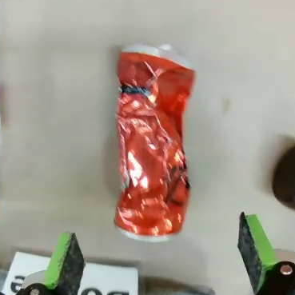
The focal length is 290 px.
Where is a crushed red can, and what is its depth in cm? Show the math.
Location: (153, 142)
Endpoints: (153, 238), (156, 46)
Size in pixels = √((156 - 153)² + (238 - 46)²) = 192 px
Real size ≈ 12.3 cm
Depth = focal length × real size / size in pixels = 290 × 12.3 / 192 = 18.6 cm
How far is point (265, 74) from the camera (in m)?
0.221
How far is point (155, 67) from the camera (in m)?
0.167
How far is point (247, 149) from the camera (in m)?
0.232
